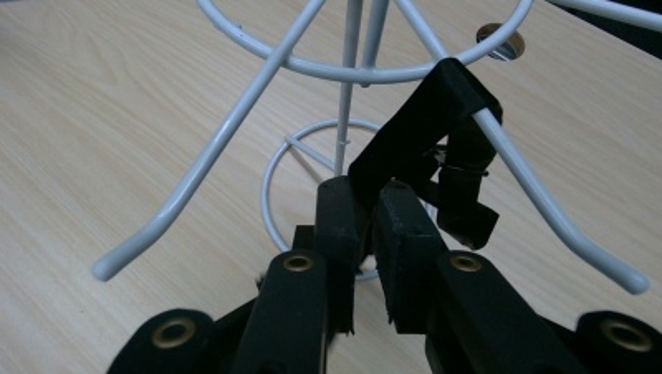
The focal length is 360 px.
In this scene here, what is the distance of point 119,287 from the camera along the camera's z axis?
0.860 feet

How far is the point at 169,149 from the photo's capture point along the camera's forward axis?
0.307m

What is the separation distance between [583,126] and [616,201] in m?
0.073

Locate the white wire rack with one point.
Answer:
(230, 126)

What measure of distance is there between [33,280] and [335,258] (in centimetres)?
29.2

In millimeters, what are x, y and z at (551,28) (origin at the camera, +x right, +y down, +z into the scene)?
(231, -165, 372)

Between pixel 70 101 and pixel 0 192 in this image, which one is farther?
pixel 70 101

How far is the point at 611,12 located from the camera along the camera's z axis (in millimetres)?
103

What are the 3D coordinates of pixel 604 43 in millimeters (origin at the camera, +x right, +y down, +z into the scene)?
(281, -147, 366)

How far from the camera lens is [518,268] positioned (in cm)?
27.4

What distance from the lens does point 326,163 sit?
299 mm

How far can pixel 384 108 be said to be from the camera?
1.074 ft

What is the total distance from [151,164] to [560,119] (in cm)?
36.5

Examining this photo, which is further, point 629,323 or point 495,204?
point 495,204

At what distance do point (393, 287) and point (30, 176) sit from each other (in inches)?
13.38

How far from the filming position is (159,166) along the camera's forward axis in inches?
11.82

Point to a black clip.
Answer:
[427,136]

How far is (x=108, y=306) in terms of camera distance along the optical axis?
257 millimetres

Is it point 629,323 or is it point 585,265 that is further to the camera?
point 585,265
